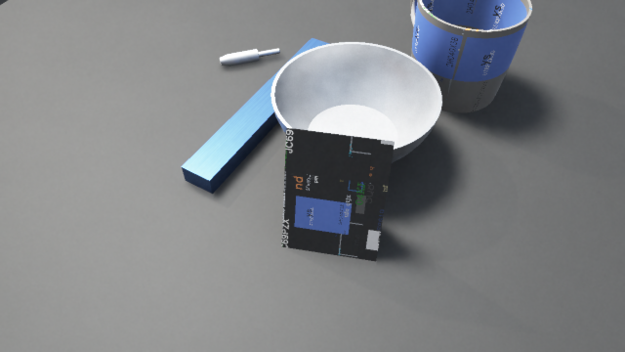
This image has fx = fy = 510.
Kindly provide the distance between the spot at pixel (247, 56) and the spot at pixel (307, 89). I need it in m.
0.076 m.
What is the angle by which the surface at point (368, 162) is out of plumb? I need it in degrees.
20 degrees.
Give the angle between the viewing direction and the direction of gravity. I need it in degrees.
41 degrees.
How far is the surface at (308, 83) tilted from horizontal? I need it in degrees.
60 degrees.
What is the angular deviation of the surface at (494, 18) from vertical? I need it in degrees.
3 degrees.
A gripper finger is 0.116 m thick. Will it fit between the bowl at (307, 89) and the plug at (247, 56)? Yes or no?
No.
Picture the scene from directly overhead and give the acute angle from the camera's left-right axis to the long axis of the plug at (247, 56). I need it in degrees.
17 degrees.
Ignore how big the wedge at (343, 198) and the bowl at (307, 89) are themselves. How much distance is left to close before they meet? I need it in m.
0.012 m.
